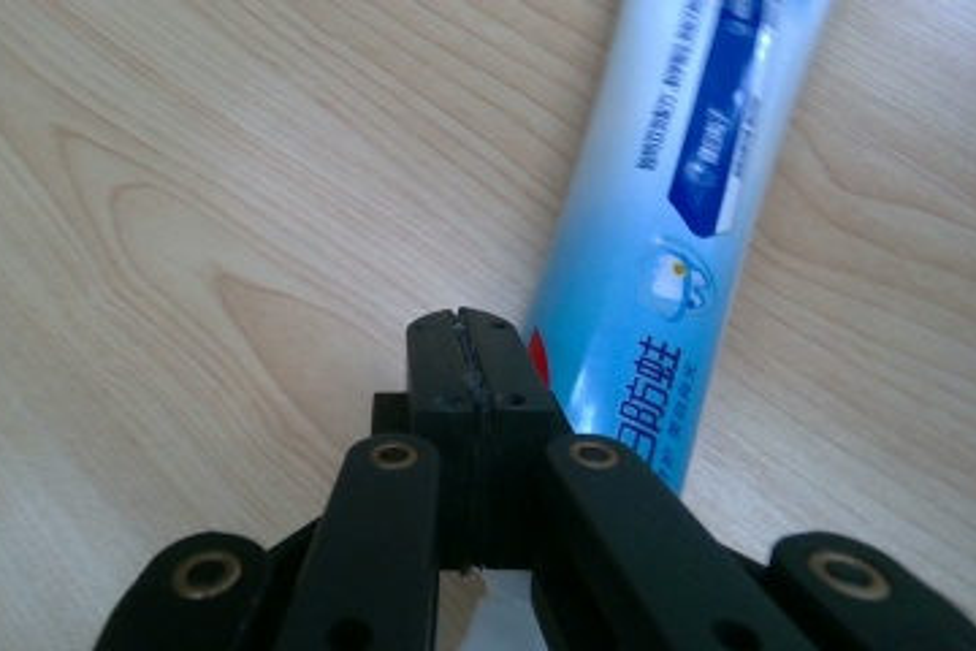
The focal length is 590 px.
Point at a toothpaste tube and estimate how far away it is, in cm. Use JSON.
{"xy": [708, 55], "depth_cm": 13.0}
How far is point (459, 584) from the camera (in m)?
0.11
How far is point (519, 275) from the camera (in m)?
0.15
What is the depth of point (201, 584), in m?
0.05
